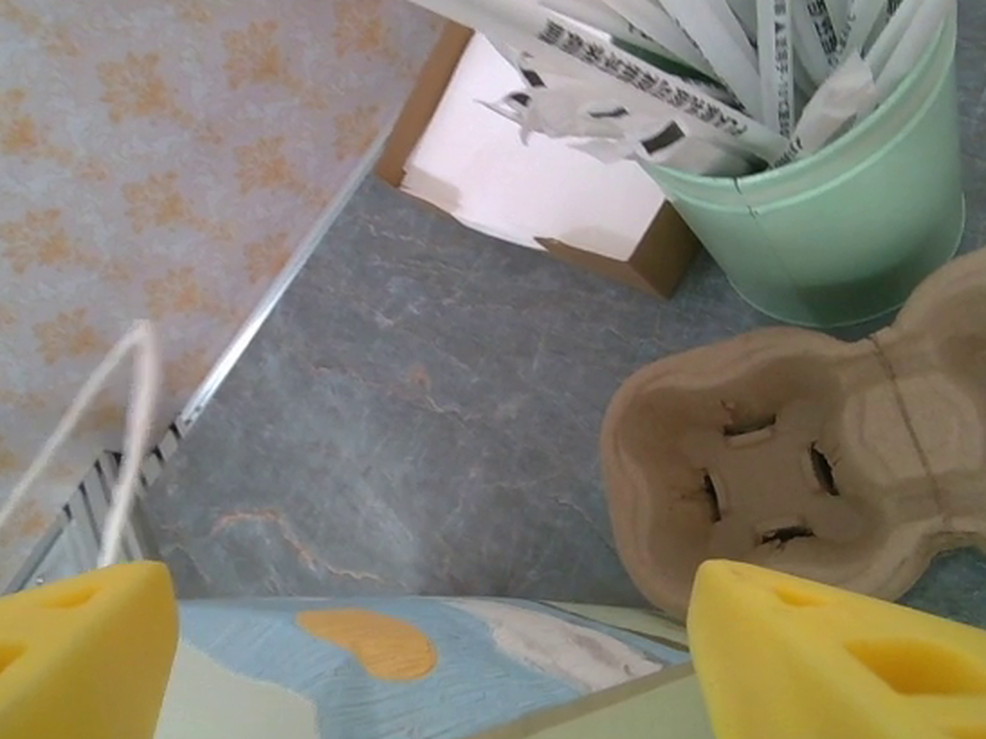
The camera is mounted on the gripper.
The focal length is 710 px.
forward reach from the gripper tips to the green bucket at (821, 190): 5.8 in
end effector lateral offset to the green bucket at (821, 190): 4.8 in to the right
wrist cam up-down from the gripper's centerline to the green bucket at (821, 190): 0.6 in up
